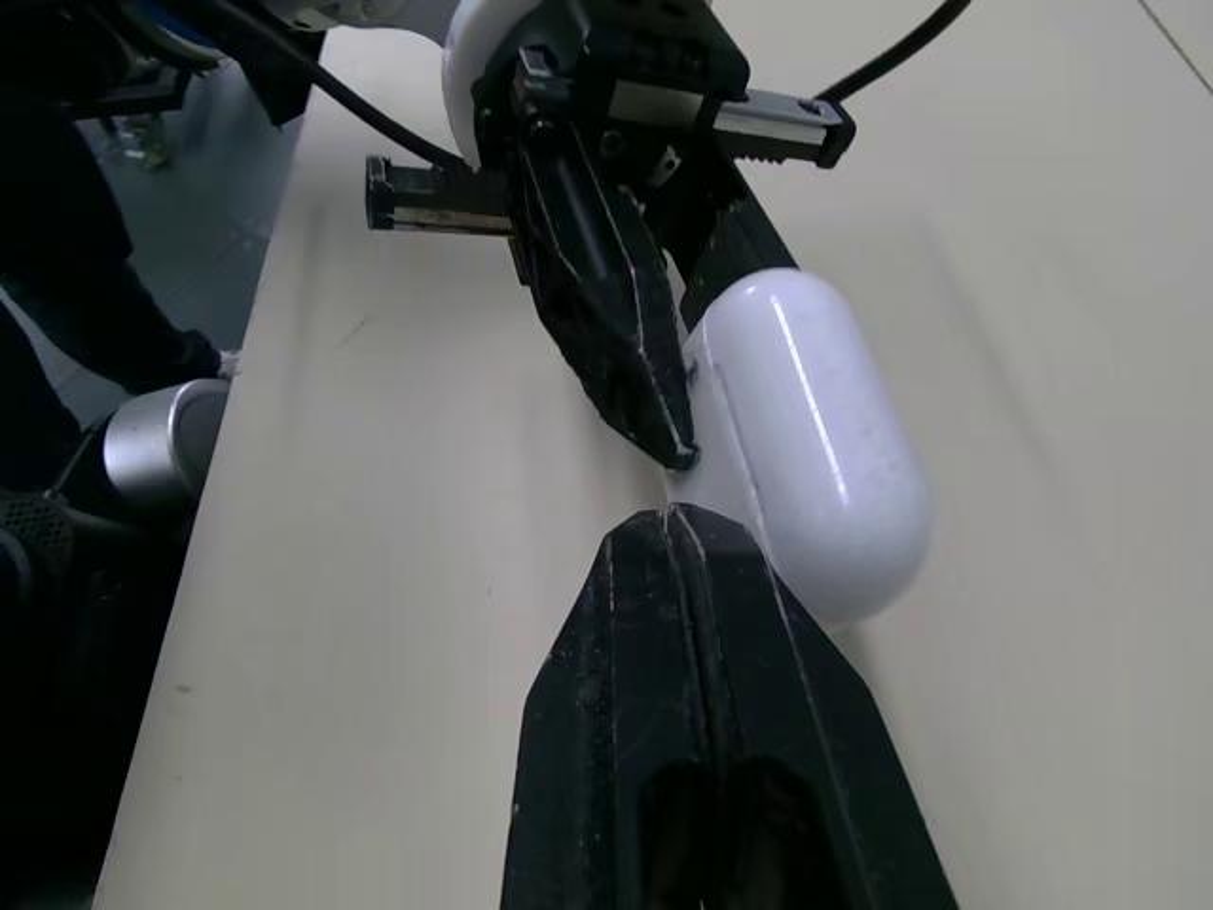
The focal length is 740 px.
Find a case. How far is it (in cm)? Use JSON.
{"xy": [819, 438], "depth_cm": 9.8}
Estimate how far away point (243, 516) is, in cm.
24.2
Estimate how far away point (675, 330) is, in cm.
12.1
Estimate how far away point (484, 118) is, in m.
0.15
